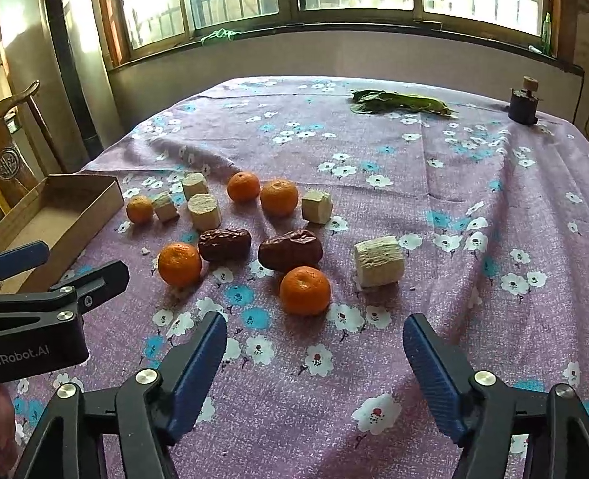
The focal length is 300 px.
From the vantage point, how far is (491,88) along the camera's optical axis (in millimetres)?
925

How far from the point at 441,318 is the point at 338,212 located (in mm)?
150

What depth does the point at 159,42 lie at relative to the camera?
151.3 cm

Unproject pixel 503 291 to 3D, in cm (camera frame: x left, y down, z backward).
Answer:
(-16.2, 4.1, -18.9)

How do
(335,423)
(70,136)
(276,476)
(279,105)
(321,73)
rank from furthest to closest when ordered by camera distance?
(70,136)
(321,73)
(279,105)
(335,423)
(276,476)

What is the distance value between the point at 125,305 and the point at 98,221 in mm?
148

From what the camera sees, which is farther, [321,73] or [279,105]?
[321,73]

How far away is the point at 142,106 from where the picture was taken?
1715mm

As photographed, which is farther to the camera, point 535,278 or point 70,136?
point 70,136

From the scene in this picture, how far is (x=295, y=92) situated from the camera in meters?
0.594

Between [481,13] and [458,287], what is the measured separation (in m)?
1.504

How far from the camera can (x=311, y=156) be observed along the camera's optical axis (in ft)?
1.188

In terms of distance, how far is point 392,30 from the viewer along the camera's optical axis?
96.5cm

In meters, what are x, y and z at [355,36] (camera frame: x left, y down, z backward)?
(-0.245, -0.862, -1.042)

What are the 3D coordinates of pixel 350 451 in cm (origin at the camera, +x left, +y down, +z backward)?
(-2.5, 10.1, -11.5)

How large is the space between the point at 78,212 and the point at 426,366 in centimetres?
44.5

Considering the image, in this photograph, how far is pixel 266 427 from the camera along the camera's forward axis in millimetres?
148

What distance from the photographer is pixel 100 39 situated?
55.31 inches

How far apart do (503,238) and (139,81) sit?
83.52 inches

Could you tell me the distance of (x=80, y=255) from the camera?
0.286 metres

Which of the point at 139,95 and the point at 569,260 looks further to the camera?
the point at 139,95

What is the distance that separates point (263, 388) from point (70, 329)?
11.9 centimetres

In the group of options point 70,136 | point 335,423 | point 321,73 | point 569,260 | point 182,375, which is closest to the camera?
point 182,375
